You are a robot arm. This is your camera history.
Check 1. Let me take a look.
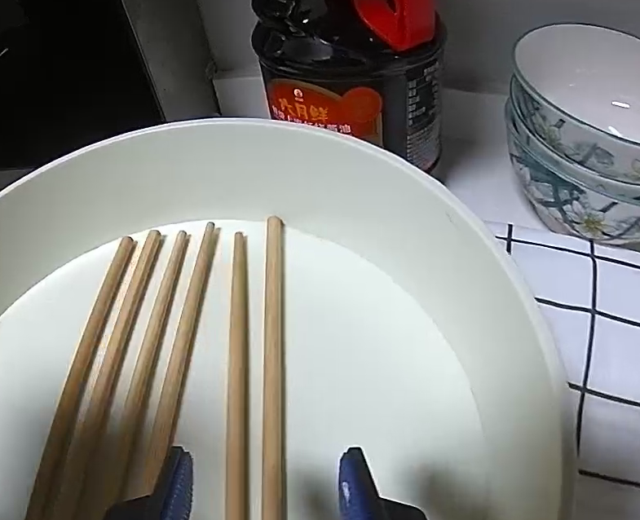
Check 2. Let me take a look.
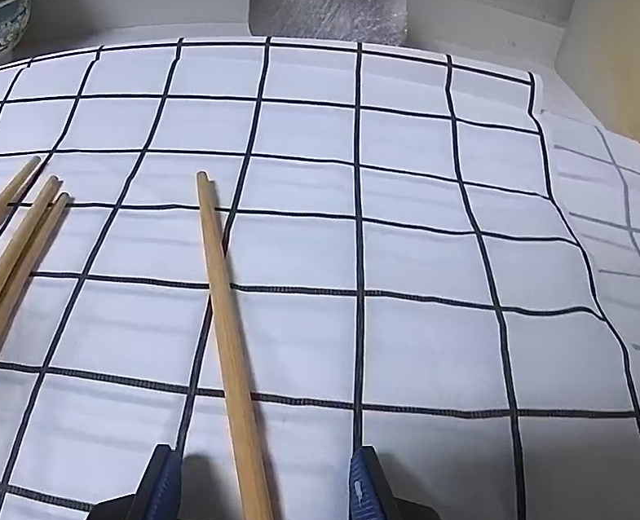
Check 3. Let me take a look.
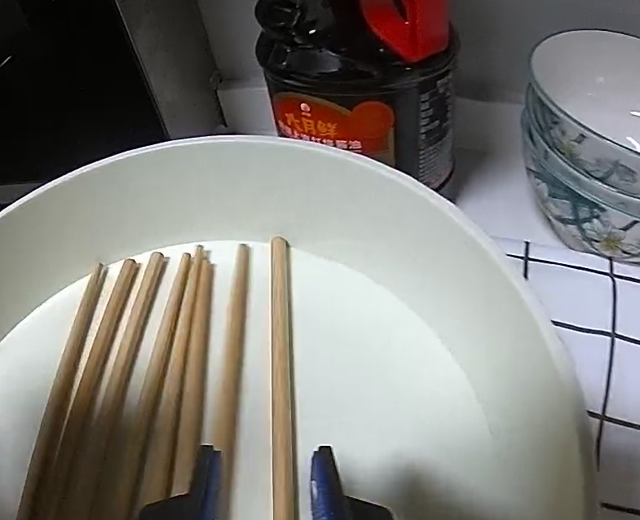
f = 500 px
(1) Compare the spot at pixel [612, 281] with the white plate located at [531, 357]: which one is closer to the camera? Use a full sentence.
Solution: Of the spot at pixel [612, 281] and the white plate located at [531, 357], the lower depth value goes to the white plate located at [531, 357].
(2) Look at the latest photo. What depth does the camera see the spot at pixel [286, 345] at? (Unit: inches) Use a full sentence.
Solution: The range from the camera to the spot at pixel [286, 345] is 8.1 inches.
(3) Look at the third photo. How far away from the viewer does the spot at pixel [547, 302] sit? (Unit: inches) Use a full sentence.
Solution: Relative to the camera, the spot at pixel [547, 302] sits at a depth of 8.8 inches.
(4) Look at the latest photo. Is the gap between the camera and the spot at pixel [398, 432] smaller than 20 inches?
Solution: Yes.
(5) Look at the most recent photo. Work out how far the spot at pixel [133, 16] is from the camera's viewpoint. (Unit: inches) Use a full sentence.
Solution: In camera coordinates, the spot at pixel [133, 16] has a depth of 9.8 inches.
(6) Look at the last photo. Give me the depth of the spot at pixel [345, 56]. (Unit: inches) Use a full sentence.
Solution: The range from the camera to the spot at pixel [345, 56] is 8.4 inches.
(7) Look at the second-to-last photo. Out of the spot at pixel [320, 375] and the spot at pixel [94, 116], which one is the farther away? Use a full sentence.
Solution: Comparing the spot at pixel [94, 116] and the spot at pixel [320, 375], the more distant object is the spot at pixel [94, 116].
